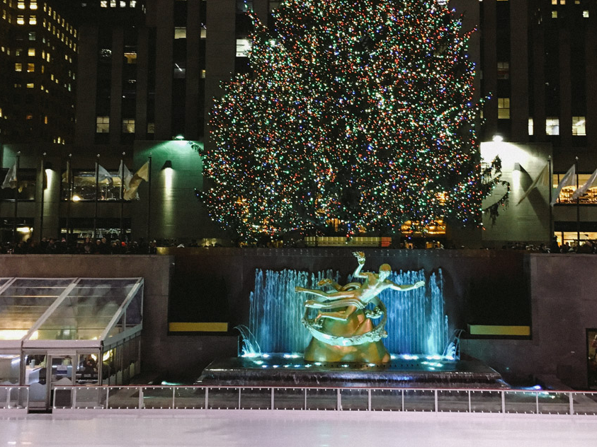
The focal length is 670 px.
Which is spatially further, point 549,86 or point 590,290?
point 549,86

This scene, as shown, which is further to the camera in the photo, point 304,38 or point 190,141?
point 190,141

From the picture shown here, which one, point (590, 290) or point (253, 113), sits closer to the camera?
point (590, 290)

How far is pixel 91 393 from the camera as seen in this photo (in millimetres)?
16257

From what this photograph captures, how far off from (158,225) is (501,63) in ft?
77.5

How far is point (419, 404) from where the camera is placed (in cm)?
1608

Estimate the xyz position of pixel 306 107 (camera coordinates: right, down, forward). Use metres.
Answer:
(0.32, -4.74, 27.38)

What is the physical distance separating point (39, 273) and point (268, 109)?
11.2m

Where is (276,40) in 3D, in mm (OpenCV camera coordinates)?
(-1079, -8976, 32684)

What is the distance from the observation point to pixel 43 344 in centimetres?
1939

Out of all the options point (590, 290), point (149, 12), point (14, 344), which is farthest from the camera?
point (149, 12)

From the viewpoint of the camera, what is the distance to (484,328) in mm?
23053

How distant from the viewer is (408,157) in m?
27.0

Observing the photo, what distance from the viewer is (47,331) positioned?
19924 millimetres

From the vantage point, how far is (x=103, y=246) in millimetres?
25804

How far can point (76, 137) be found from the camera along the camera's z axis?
4567 cm

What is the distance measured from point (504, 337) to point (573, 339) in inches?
94.6

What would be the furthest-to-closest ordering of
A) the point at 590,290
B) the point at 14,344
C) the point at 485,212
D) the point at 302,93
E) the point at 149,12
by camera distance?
the point at 149,12 → the point at 485,212 → the point at 302,93 → the point at 590,290 → the point at 14,344

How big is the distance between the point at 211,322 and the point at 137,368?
2856 millimetres

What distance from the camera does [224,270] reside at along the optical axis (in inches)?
994

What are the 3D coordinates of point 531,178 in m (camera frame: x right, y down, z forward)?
(14.08, -2.71, 40.20)

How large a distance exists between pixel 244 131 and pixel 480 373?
1654 cm

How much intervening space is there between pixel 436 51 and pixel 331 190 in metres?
7.56
